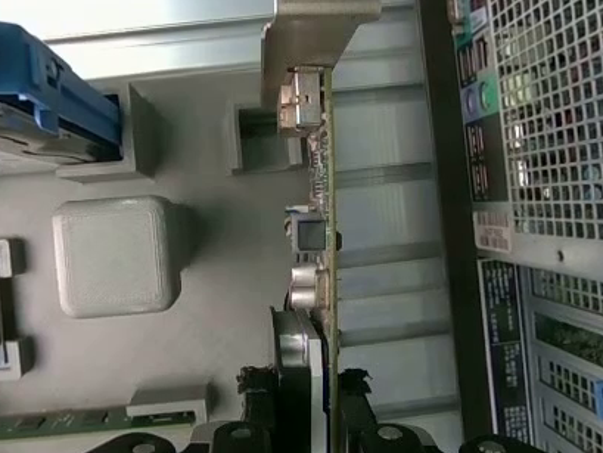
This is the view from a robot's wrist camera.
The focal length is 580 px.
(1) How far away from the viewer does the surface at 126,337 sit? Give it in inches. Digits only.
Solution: 11.0
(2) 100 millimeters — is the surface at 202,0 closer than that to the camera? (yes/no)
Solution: No.
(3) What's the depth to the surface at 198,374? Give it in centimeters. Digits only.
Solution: 28.3
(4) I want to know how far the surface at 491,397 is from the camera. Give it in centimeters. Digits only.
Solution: 28.5
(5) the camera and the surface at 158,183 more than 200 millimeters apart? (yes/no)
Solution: Yes.
